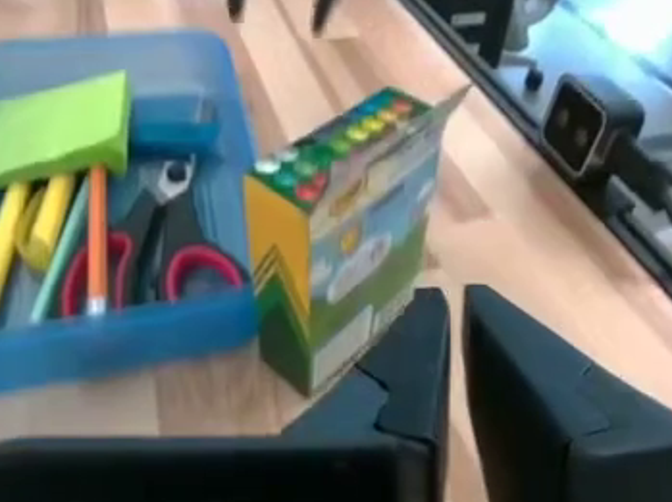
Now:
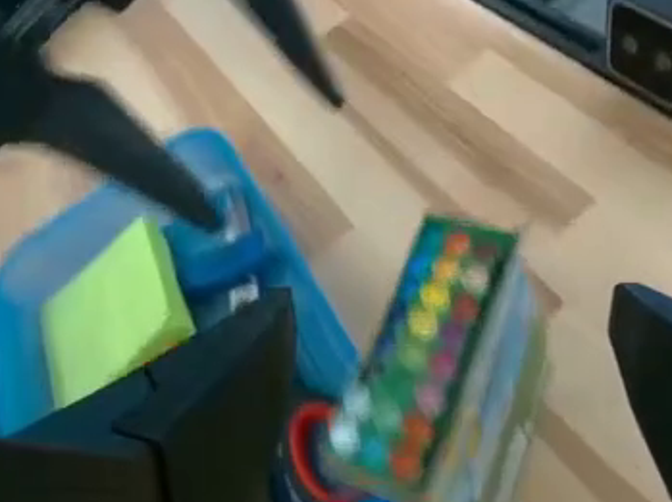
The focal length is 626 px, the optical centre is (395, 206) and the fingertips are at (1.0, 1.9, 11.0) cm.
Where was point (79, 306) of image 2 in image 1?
[25, 112]
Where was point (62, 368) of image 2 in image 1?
out of view
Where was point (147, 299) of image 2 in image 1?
[97, 123]
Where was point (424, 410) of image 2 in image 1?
[333, 173]
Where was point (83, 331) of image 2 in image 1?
[20, 128]
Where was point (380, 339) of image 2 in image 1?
[320, 129]
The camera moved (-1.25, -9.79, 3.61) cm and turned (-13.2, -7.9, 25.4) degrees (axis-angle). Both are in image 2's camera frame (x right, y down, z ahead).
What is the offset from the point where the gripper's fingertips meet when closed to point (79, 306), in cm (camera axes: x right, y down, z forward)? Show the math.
Match in image 1: (25, 112)
Lens distortion: small
Without the rotation = (25, 112) rotated by (13.2, 7.9, -25.4) degrees = (87, 122)
Disparity in y = 122 - 306 = -184 px
Pixels from centre = 122 - 206 = -84 px
Depth = (focal length × move down - pixels from centre × move ahead) / disparity = (626 × (-9.79) - (-84) × 3.61) / (-184) = (-6128.54 - (-303.24)) / (-184) = -5825.3 / (-184) = 31.7 cm
Right of the camera ≈ -16.1 cm
Down from the camera ≈ 5.2 cm
From the fingertips = (right, down, depth) - fingertips = (-16.1, 5.2, 31.7) - (1.0, 1.9, 11.0) = (-17.1, 3.3, 20.7) cm
If I closed now, would that point be between the fingertips? no
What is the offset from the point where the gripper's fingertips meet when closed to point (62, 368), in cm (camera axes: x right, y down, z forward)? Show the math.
Match in image 1: out of view, so can't triangulate
Depth ≈ 29.5 cm
Right of the camera = (x - centre x) × depth / focal length = (62 - 395) × 29.5 / 626 = -15.7 cm
Down from the camera = (y - centre y) × depth / focal length = (368 - 206) × 29.5 / 626 = 7.6 cm
From the fingertips = (right, down, depth) - fingertips = (-15.7, 7.6, 29.5) - (1.0, 1.9, 11.0) = (-16.7, 5.7, 18.5) cm
If I closed now, would that point be between the fingertips? no
